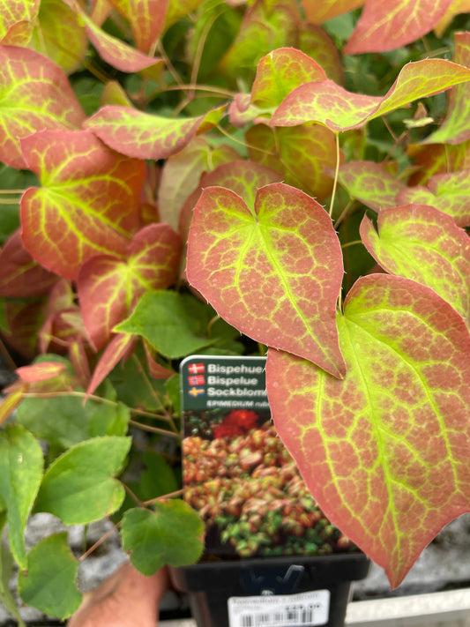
How wide do my fingers need to spread to hold the leaf with yellow veins near (270, 269)?
approximately 54 millimetres
For this image, determine the depth of the plant label tag near (243, 466).
approximately 403 millimetres
Tell me the actual length of the leaf with yellow veins near (270, 269).
approximately 87 millimetres
